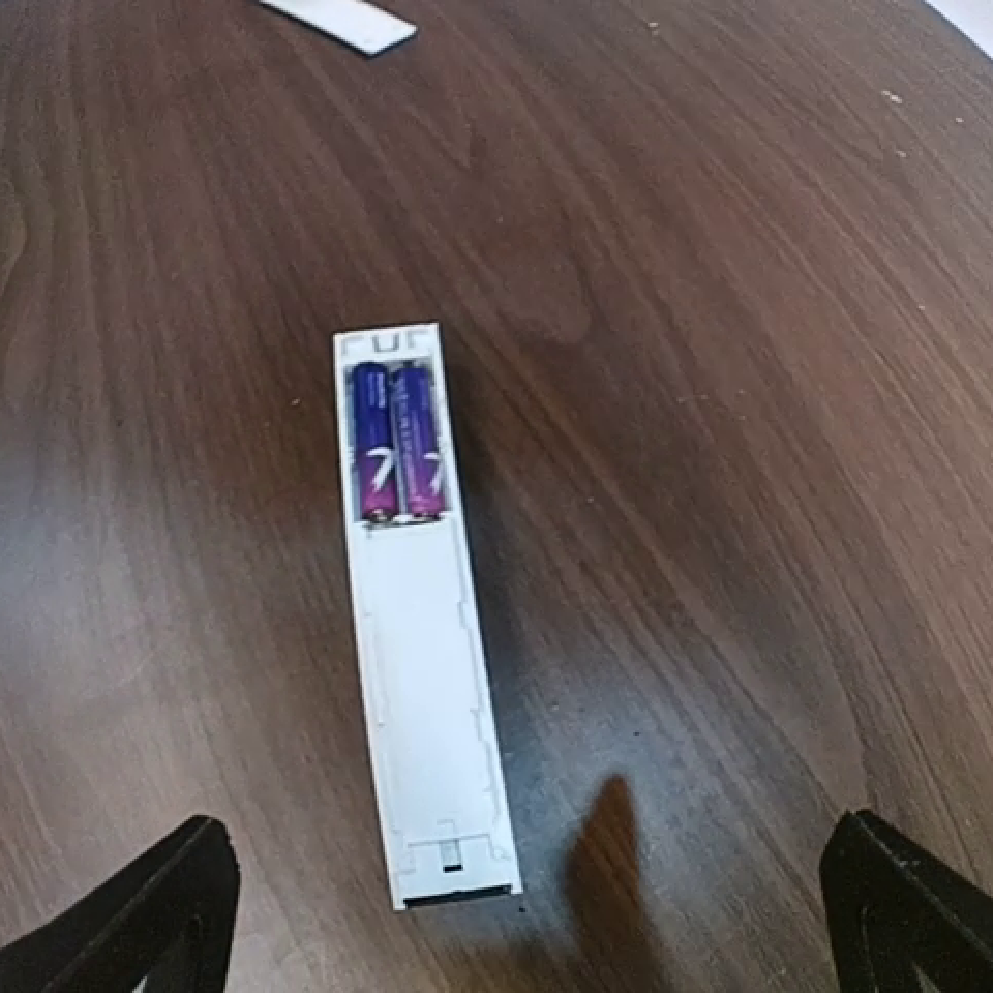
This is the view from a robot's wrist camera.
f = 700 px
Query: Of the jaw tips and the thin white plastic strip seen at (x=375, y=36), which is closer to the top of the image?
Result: The thin white plastic strip seen at (x=375, y=36).
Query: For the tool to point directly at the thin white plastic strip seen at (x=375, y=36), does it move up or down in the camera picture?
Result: up
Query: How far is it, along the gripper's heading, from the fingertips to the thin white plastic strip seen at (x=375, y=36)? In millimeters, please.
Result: 276
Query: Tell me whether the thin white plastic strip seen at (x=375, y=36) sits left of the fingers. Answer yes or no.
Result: Yes.
